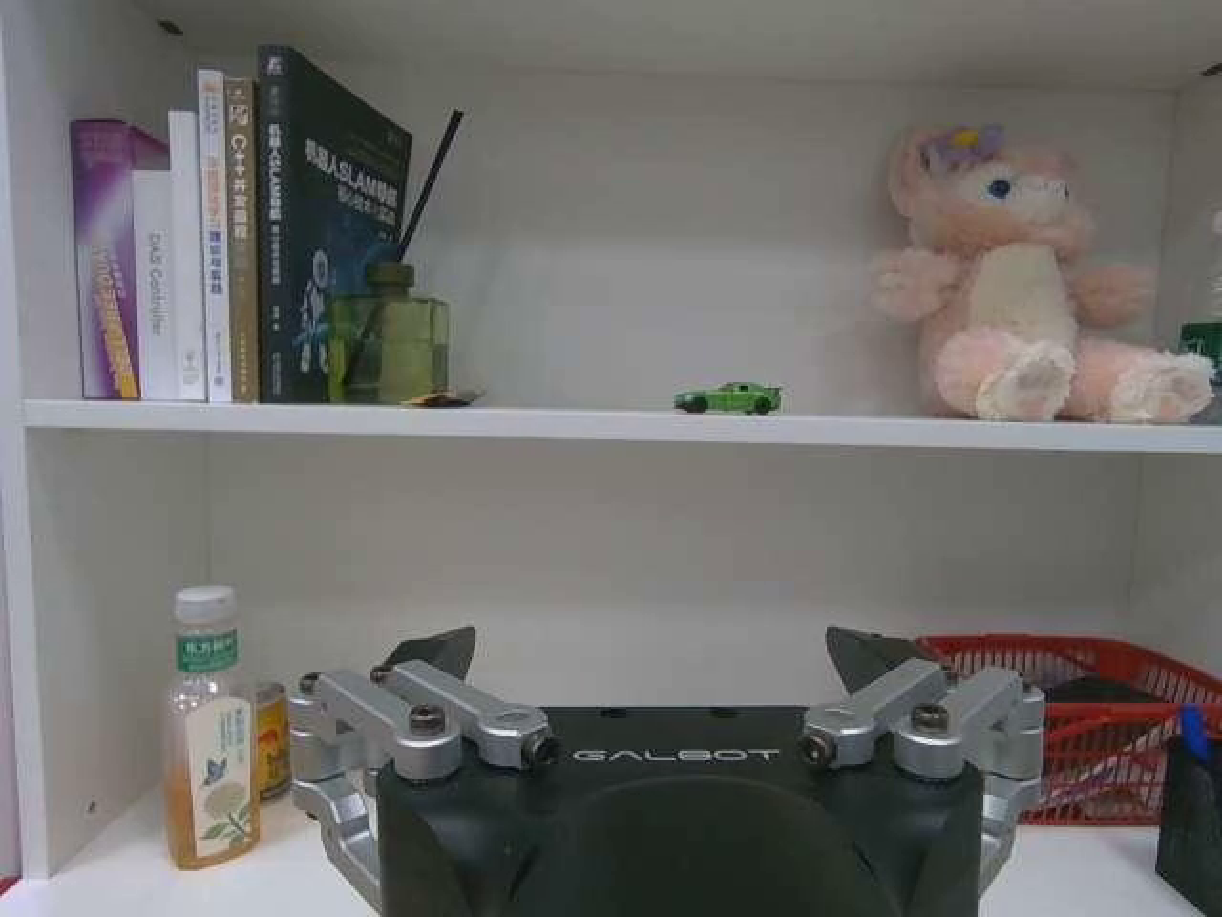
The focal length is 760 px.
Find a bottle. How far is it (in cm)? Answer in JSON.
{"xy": [210, 715], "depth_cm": 54.6}
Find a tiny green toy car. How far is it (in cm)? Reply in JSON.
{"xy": [736, 396], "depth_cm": 57.4}
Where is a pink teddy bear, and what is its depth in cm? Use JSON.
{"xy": [999, 295], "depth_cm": 63.6}
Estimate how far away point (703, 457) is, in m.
0.76
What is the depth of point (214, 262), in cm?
55.0
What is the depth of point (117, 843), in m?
0.58
